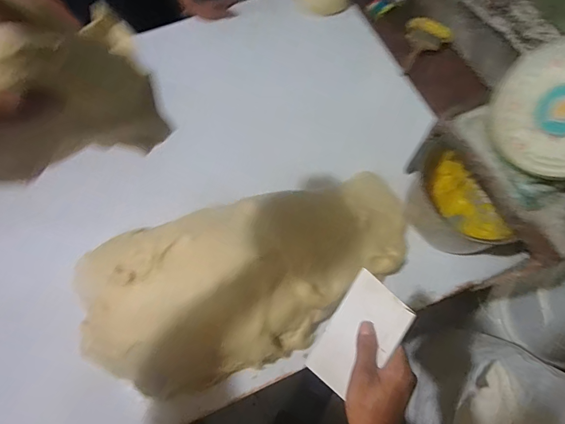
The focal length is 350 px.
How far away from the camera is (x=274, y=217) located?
717 millimetres

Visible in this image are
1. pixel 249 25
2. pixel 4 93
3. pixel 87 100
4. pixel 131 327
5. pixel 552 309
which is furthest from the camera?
pixel 249 25

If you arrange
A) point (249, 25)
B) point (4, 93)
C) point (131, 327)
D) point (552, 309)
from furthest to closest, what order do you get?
point (249, 25)
point (552, 309)
point (131, 327)
point (4, 93)

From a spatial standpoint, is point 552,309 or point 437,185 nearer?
point 437,185

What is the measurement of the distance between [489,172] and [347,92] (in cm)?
59.6

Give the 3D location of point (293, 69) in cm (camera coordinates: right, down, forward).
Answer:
(3.5, -44.2, 109.1)

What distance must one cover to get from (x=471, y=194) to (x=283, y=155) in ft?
1.94

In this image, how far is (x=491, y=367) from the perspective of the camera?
3.348ft

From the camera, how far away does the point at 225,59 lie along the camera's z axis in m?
1.07

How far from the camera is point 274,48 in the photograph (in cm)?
106.3

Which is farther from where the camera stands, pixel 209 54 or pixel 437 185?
pixel 209 54

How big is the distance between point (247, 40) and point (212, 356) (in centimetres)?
88.8

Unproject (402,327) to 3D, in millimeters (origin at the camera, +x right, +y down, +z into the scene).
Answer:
(141, 137, 415)

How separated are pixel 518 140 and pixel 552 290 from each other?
55.6cm

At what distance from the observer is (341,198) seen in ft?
2.54

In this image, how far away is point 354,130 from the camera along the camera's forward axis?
3.765 feet

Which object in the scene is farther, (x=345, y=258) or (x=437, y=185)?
(x=437, y=185)

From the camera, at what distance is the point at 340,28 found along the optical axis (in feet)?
3.40

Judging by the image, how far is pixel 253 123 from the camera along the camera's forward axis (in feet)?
3.75

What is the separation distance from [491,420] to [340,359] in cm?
82.7

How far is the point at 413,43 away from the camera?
1035 millimetres

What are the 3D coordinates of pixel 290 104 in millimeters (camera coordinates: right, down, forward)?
(26, -345, 1134)

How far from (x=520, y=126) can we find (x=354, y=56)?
604 mm
